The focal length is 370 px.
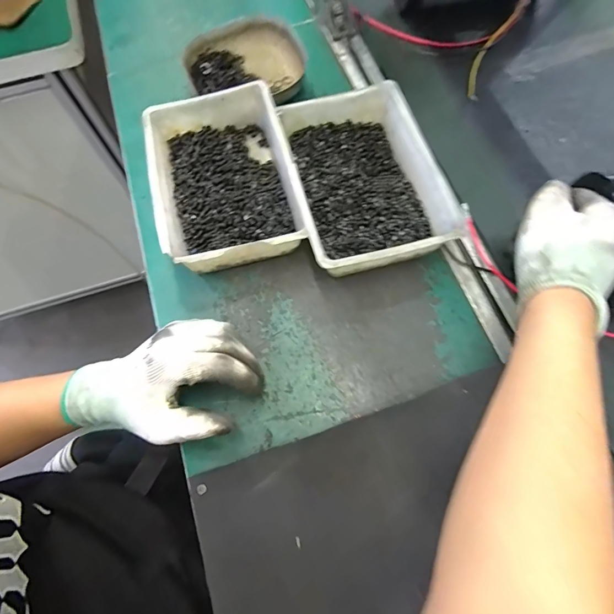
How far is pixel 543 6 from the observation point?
51.9 centimetres

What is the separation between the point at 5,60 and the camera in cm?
49.1

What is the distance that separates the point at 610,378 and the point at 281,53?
542 mm

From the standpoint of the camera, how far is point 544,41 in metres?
0.486

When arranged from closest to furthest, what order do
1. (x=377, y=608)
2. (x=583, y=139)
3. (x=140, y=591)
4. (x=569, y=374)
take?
(x=569, y=374) < (x=377, y=608) < (x=140, y=591) < (x=583, y=139)

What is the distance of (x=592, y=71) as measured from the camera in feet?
1.517

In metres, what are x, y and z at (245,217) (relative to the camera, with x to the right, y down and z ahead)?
(-0.064, -0.093, 0.383)

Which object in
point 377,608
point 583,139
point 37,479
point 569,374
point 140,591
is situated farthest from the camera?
point 583,139

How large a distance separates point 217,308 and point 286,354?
0.084 meters

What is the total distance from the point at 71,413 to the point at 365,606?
0.277 m

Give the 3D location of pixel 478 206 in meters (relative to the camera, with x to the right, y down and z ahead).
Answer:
(0.193, -0.113, 0.415)

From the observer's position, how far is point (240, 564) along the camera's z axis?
294 millimetres

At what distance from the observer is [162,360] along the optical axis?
0.284m

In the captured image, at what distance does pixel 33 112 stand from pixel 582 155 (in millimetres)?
784

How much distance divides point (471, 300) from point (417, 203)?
0.114 meters

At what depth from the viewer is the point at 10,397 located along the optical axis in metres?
0.329

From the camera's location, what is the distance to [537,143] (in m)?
0.431

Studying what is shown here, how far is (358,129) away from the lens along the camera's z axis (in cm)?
41.7

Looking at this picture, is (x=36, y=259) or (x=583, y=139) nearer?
(x=583, y=139)

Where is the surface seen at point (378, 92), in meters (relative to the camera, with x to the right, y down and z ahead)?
(0.078, -0.233, 0.400)

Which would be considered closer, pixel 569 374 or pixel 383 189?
pixel 569 374

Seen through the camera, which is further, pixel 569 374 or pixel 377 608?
pixel 377 608

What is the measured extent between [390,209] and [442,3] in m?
0.343
